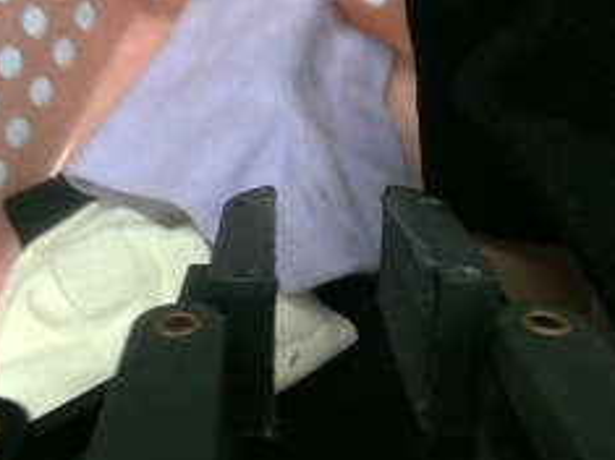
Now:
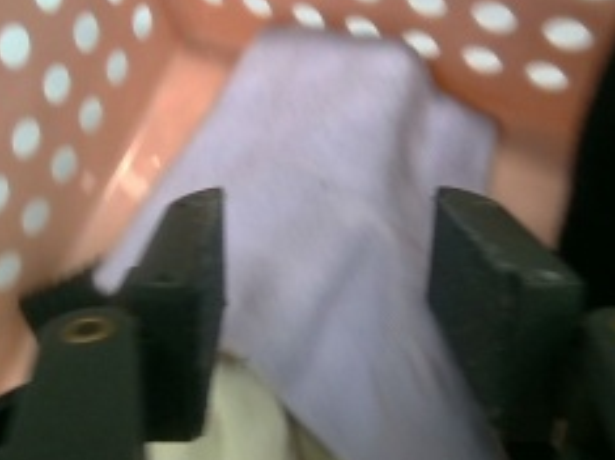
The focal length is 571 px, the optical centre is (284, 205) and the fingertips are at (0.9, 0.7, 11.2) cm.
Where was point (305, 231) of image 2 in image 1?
[230, 117]
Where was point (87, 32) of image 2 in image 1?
out of view
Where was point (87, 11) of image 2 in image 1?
out of view
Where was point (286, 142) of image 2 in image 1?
[218, 58]
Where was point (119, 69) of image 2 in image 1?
[87, 17]
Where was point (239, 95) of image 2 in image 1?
[183, 32]
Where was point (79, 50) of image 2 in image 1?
out of view
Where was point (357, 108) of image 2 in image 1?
[273, 28]
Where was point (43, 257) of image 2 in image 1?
[24, 167]
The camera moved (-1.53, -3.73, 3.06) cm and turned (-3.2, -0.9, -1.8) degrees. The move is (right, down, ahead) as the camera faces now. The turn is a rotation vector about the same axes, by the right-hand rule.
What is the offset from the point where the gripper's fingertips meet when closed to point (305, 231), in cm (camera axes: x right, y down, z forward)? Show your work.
Match in image 1: (230, 117)
Lens distortion: small
Corrected for the turn = (230, 117) rotated by (3.2, 0.9, 1.8) degrees = (242, 83)
Parallax in y = 83 - 231 = -148 px
Pixels from centre = 83 - 205 = -122 px
Depth = (focal length · move down - pixels from centre · move ahead) / parallax = (571 · (-3.73) - (-122) · 3.06) / (-148) = (-2129.83 - (-373.32)) / (-148) = -1756.51 / (-148) = 11.9 cm
Right of the camera = (x - centre x) · depth / focal length = (305 - 284) · 11.9 / 571 = 0.4 cm
Down from the camera = (y - centre y) · depth / focal length = (231 - 205) · 11.9 / 571 = 0.5 cm
Offset = (right, down, depth) - fingertips = (0.4, 0.5, 11.9) - (0.9, 0.7, 11.2) = (-0.5, -0.2, 0.7) cm
Between the fingers? maybe
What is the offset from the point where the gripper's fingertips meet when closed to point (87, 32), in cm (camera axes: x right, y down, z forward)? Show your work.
Match in image 1: out of view, so can't triangulate
Depth ≈ 13.8 cm
Right of the camera = (x - centre x) · depth / focal length = (87 - 284) · 13.8 / 571 = -4.8 cm
Down from the camera = (y - centre y) · depth / focal length = (32 - 205) · 13.8 / 571 = -4.2 cm
Offset = (right, down, depth) - fingertips = (-4.8, -4.2, 13.8) - (0.9, 0.7, 11.2) = (-5.7, -4.9, 2.6) cm
Between the fingers? no
